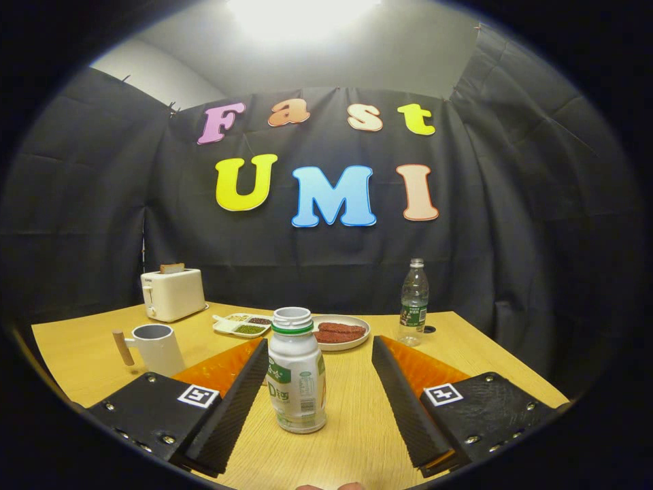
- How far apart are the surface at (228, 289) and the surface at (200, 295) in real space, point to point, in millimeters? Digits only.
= 233
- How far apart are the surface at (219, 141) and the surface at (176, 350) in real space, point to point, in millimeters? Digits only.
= 1188
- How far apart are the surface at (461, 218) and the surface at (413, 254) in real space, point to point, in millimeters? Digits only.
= 284
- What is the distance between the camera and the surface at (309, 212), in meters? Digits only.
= 0.902
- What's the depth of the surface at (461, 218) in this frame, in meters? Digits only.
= 0.806
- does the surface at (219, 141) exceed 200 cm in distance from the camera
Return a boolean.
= False
